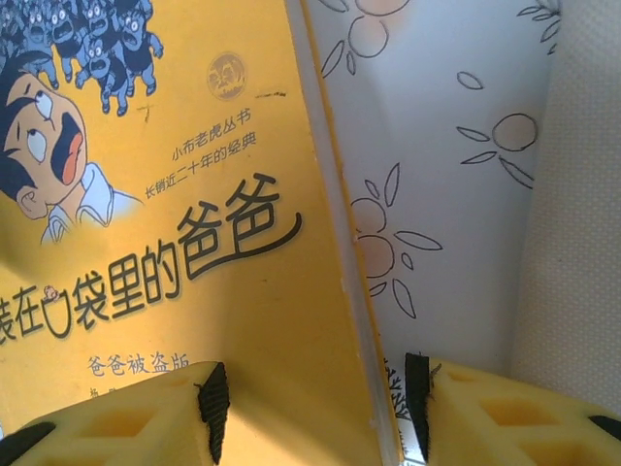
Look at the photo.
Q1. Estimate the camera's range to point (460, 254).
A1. About 3.4 in.

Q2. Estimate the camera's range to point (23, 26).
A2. About 4.1 in.

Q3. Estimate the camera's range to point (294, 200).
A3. About 3.1 in.

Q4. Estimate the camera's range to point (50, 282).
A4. About 4.5 in.

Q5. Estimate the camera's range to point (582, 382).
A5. About 2.9 in.

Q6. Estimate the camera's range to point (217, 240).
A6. About 3.5 in.

